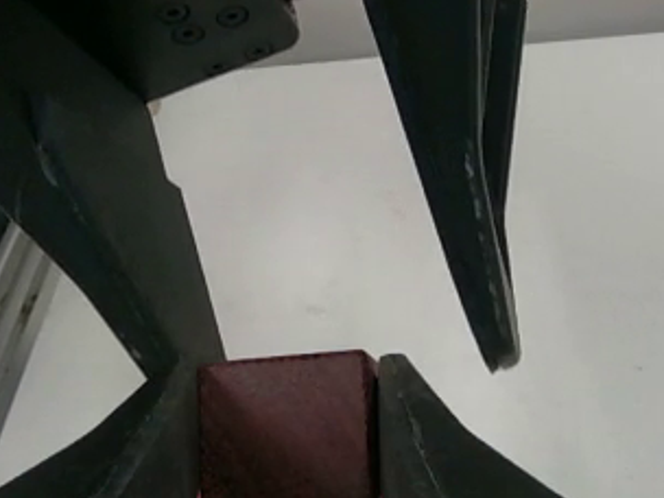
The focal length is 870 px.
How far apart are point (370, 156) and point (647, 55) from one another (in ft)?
0.761

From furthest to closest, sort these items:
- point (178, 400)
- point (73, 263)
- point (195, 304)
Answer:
point (195, 304)
point (73, 263)
point (178, 400)

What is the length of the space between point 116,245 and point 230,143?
48.3 cm

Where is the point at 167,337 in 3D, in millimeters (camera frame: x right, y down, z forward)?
(-29, 16, 153)

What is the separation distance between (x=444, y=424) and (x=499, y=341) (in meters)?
0.046

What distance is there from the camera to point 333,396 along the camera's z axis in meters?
0.144

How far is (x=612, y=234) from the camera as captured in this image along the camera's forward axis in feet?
1.645

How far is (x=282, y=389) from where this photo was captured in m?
0.145

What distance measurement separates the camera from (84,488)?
0.289ft

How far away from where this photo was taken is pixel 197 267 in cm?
18.1

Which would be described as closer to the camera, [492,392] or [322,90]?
[492,392]

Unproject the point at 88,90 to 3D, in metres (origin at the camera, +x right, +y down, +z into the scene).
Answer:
(-0.044, -0.029, 0.158)

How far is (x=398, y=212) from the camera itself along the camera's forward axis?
539 mm

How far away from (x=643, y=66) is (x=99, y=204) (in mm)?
575

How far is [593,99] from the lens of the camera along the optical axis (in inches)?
24.01

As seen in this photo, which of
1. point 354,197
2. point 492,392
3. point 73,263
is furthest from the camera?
point 354,197

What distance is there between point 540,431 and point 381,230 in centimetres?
17.3

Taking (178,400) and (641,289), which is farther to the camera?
(641,289)

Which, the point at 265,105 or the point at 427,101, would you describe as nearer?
the point at 427,101

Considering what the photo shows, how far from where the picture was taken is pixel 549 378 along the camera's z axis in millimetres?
427

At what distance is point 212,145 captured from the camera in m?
0.623

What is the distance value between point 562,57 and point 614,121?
9.4 cm

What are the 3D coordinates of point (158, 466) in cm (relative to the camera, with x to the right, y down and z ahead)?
(-2.1, 2.6, 10.4)
